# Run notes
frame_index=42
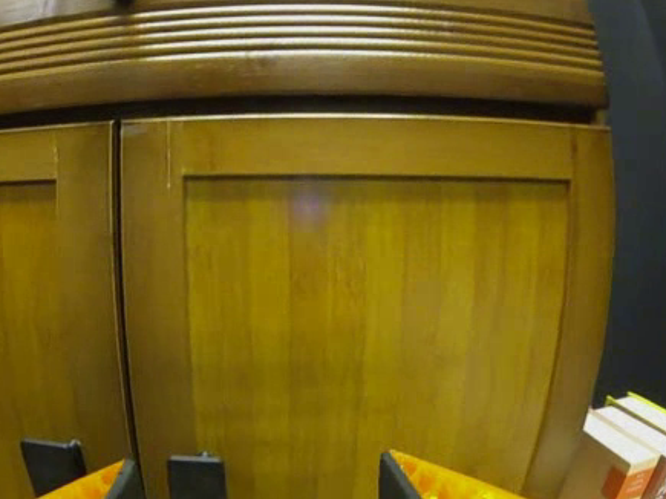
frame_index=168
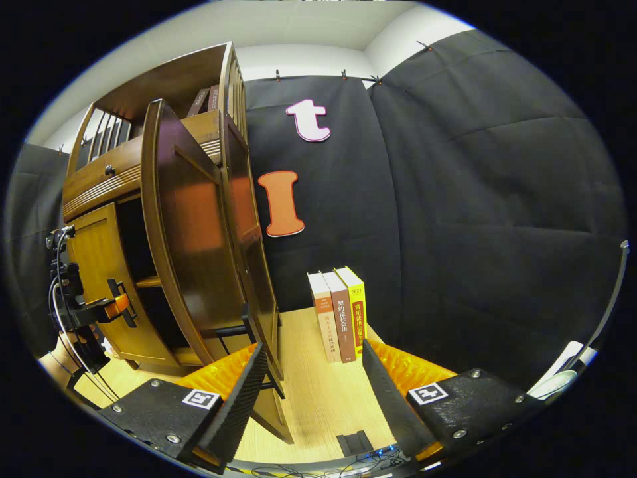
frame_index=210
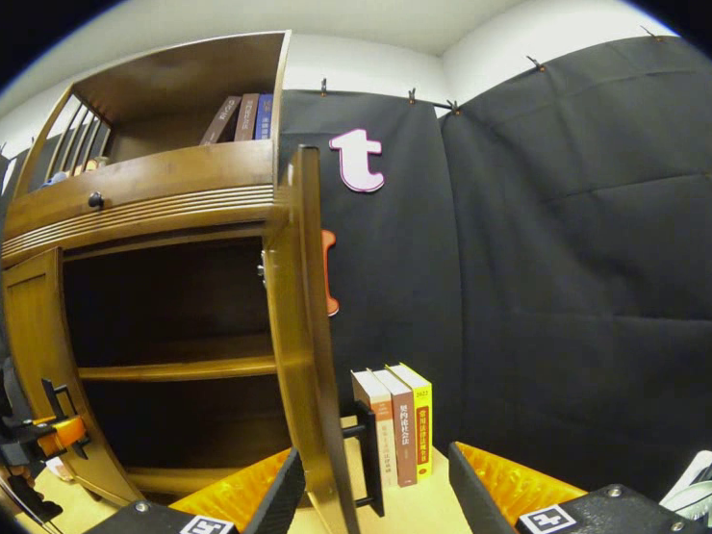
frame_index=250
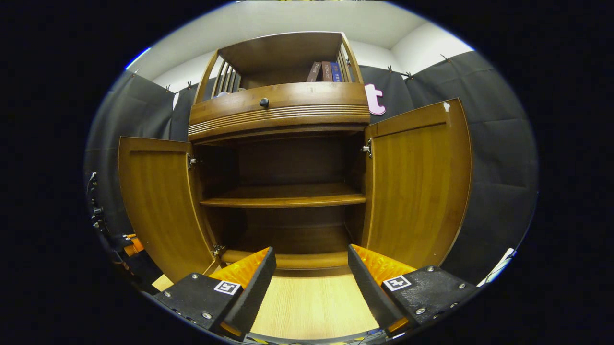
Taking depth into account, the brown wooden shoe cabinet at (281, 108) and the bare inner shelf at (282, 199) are 11.3 inches apart.
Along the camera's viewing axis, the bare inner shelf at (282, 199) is 17.3 inches out.
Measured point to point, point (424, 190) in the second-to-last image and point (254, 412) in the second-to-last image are 40.2 inches apart.
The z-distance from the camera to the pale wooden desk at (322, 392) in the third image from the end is 15.6 inches.
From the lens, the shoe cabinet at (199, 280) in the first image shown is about 8.9 inches away.
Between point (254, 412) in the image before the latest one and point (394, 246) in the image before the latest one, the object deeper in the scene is point (394, 246) in the image before the latest one.
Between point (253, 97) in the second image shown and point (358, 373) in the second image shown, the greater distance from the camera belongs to point (253, 97) in the second image shown.
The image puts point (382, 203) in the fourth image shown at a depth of 13.0 inches.
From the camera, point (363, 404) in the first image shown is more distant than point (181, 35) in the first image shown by 1.5 inches.
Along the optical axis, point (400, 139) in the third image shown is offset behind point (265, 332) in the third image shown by 18.0 inches.
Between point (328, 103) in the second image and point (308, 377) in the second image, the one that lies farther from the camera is point (328, 103) in the second image.
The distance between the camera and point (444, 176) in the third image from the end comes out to 28.8 inches.
